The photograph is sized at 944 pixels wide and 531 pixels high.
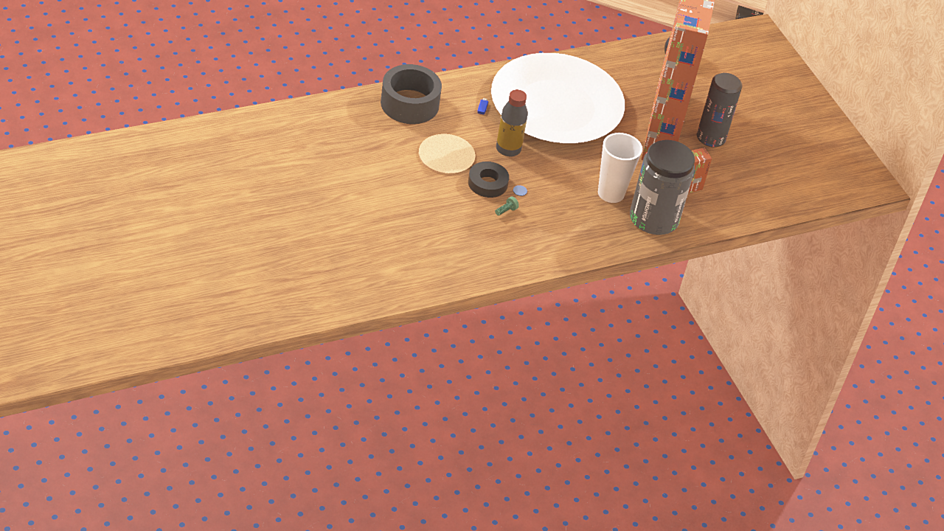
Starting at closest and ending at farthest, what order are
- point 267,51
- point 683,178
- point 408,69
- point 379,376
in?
point 683,178
point 408,69
point 379,376
point 267,51

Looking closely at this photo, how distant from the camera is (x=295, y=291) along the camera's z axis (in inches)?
105.40

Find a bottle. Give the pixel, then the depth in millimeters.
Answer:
[512,124], 2890 millimeters

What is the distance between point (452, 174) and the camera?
2897 millimetres

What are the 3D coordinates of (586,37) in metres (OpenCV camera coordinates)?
(0.302, -0.598, 4.499)

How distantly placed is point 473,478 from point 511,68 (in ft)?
2.928

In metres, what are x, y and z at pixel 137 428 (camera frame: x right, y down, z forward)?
(-0.679, 0.330, 3.475)

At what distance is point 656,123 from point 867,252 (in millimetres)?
525

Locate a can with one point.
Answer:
(719,109)

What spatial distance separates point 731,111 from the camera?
9.724 feet

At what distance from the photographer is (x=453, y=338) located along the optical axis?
373.7 centimetres

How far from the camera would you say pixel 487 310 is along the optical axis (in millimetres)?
3803

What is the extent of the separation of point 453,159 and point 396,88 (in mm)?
194

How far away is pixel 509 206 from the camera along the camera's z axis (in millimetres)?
2841

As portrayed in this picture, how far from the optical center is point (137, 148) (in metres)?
2.853

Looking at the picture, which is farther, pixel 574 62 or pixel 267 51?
pixel 267 51

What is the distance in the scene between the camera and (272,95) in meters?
4.204

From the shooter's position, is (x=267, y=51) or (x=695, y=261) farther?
(x=267, y=51)

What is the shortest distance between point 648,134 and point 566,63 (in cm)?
25.7
